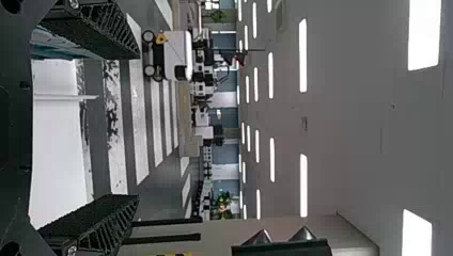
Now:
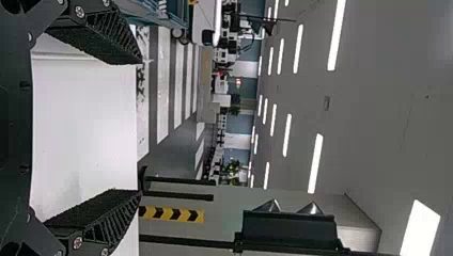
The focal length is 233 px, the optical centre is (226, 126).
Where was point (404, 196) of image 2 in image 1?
[393, 208]
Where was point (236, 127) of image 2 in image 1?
[222, 157]
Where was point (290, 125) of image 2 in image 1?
[273, 149]
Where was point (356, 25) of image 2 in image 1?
[319, 48]
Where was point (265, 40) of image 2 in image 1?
[240, 70]
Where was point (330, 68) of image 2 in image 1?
[303, 90]
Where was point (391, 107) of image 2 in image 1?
[364, 119]
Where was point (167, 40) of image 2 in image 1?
[139, 78]
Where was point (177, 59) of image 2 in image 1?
[153, 96]
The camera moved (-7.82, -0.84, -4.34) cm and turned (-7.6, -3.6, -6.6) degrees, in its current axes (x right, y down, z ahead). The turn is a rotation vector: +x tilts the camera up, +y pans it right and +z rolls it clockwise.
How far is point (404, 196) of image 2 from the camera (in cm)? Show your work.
Match in image 1: (393, 208)
Lens distortion: small
Without the rotation = (393, 208) rotated by (7.6, 3.6, 6.6) degrees = (399, 197)
Disparity in x = 399 - 404 = -5 px, too small to triangulate
Depth ≈ 215.3 cm
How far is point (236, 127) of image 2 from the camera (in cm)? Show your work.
Match in image 1: (222, 157)
Lens distortion: small
Without the rotation = (222, 157) rotated by (7.6, 3.6, 6.6) degrees = (235, 126)
Disparity in x = 235 - 236 = -1 px, too small to triangulate
Depth ≈ 1130.4 cm
